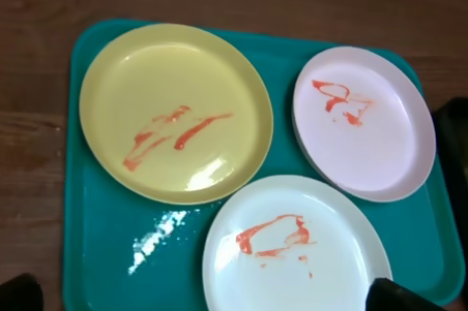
Does the turquoise tray at <94, 276> appear on the left or right relative to the tool tip?
=> Left.
What advance is still needed to bring the fingertips level with the turquoise tray at <94, 276>, in centimeters?
=> 14.3 centimeters.
